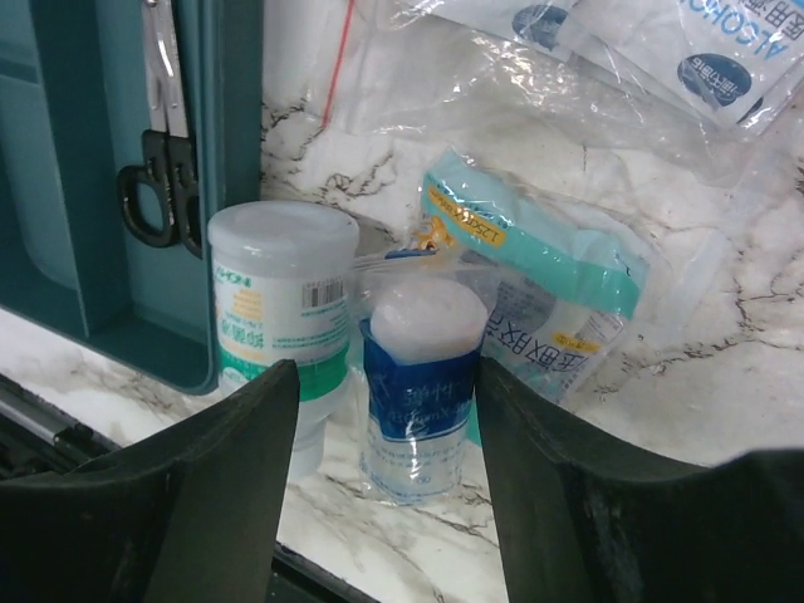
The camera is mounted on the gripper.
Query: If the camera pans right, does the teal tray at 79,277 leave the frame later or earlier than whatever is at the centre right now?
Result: Earlier.
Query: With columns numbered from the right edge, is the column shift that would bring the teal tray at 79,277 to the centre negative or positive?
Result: Negative.
